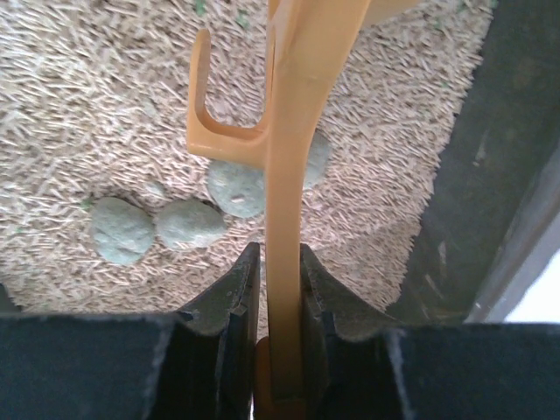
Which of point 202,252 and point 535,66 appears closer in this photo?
point 535,66

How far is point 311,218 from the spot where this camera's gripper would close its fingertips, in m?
0.043

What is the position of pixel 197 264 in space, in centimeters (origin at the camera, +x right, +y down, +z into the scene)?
(-4.8, 3.1, 19.2)

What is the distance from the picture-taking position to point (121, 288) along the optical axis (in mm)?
185

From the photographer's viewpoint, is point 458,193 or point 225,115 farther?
point 458,193

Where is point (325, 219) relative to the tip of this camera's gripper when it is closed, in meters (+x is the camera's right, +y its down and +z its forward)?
(0.026, -0.012, 0.040)

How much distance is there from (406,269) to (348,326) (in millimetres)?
174

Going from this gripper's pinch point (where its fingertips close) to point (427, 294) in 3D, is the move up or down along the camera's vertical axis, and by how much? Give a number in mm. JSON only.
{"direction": "down", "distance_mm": 35}

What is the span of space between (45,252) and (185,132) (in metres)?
0.092

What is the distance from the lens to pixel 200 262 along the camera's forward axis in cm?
19.1

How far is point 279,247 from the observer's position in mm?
80

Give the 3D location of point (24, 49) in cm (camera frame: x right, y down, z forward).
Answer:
(-9.2, -5.7, 12.0)

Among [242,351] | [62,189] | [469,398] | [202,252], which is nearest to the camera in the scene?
[469,398]

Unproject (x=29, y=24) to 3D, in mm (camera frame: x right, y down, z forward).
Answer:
(-87, -64, 117)

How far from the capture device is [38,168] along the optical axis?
144mm

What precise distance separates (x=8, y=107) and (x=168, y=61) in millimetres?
63

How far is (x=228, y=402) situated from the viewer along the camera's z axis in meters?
0.062

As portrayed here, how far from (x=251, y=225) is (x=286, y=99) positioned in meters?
0.122

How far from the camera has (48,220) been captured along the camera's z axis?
15.6 cm

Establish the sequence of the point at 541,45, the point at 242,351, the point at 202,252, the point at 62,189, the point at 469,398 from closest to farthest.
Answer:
the point at 469,398 → the point at 242,351 → the point at 541,45 → the point at 62,189 → the point at 202,252

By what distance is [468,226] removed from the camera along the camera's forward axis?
166mm

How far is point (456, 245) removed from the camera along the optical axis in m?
0.176

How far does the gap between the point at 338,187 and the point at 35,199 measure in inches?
5.60

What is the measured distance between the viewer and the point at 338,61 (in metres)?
0.060

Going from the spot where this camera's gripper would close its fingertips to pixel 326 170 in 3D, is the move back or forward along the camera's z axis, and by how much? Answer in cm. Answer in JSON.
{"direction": "forward", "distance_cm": 2.3}

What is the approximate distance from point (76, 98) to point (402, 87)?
0.135 metres

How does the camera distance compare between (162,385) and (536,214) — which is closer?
(162,385)
